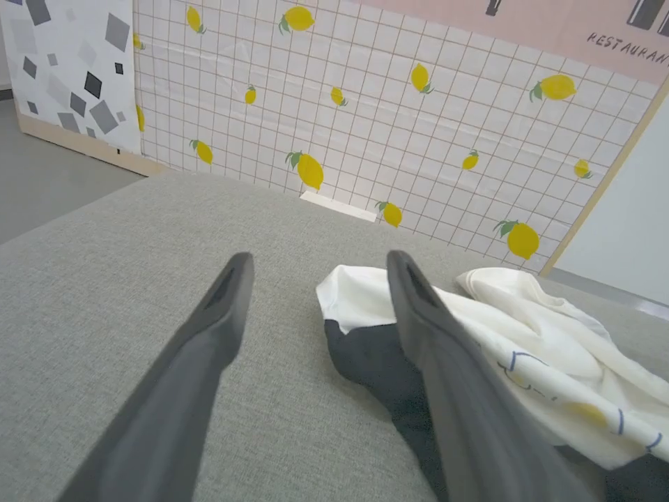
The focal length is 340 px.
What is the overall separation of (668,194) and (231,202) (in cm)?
118.8

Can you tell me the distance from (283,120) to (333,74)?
0.598ft

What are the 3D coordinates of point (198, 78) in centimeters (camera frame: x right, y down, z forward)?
(-38.5, -49.1, 92.4)

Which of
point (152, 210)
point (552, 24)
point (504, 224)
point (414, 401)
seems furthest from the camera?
point (504, 224)

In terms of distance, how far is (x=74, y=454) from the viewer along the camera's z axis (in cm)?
16.6

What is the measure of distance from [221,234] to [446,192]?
727mm

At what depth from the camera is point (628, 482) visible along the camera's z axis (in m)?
0.220

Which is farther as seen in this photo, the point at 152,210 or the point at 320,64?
the point at 320,64

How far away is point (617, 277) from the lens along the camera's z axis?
1128mm

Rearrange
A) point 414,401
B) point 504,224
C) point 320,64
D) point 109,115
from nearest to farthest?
1. point 414,401
2. point 320,64
3. point 504,224
4. point 109,115

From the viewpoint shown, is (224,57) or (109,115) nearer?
(224,57)

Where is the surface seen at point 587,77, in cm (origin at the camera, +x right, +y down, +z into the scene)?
(53.5, -36.7, 74.0)

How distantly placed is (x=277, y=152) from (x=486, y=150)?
1.814 feet

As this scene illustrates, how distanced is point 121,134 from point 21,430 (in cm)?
116.7

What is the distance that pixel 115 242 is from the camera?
0.306 metres

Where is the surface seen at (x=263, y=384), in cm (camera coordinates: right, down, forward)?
(-4.7, 8.7, 22.3)

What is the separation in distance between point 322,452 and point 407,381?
67mm

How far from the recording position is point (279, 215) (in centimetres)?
42.0

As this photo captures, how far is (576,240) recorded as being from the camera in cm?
110.0

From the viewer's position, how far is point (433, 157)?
0.895 m

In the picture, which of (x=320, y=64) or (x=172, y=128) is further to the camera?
(x=172, y=128)

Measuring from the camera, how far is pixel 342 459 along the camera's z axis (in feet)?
0.651

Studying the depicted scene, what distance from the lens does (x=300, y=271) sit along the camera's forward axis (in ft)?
1.084
